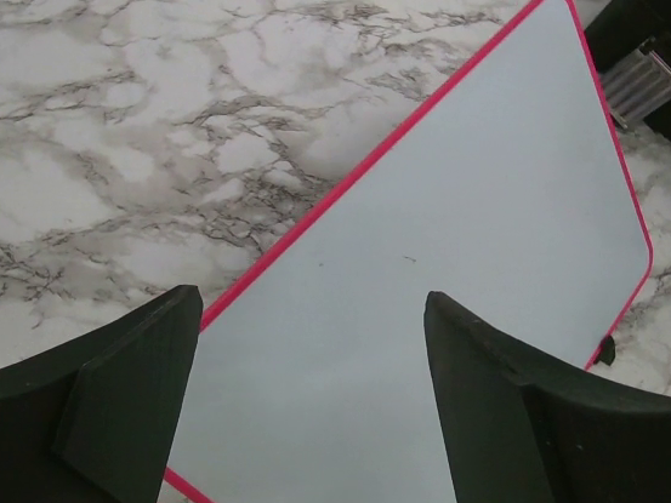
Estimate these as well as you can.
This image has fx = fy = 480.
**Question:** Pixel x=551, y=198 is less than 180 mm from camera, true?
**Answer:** no

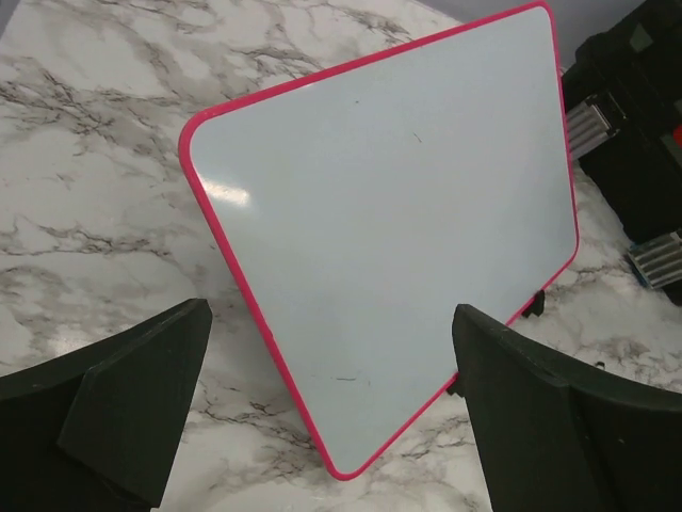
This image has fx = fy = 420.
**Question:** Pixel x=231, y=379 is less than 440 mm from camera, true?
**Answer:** yes

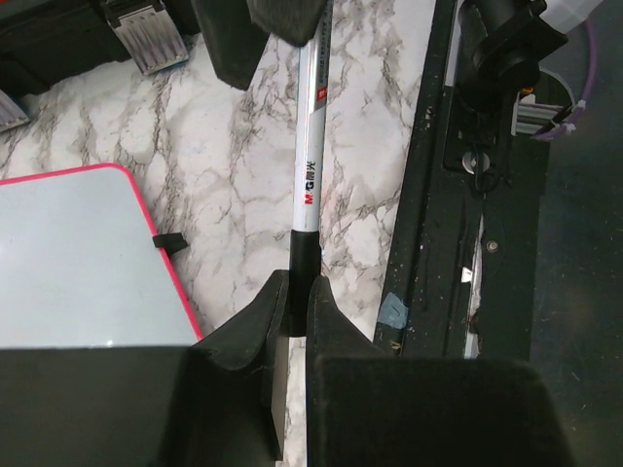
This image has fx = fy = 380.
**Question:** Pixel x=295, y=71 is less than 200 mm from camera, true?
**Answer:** no

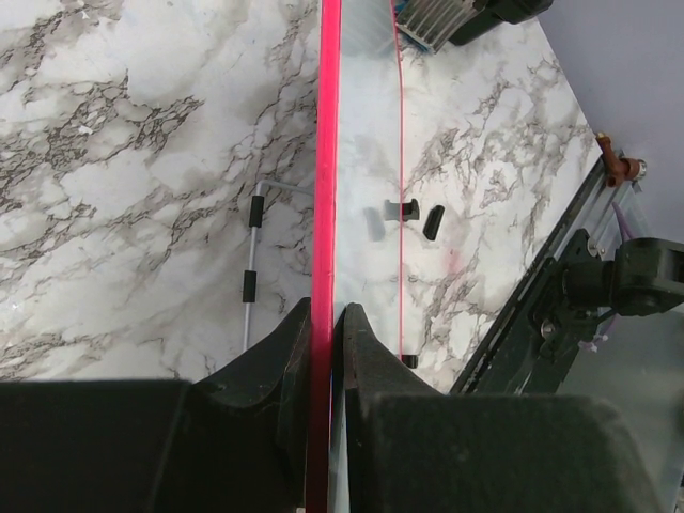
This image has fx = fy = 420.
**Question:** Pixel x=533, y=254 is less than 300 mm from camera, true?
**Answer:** no

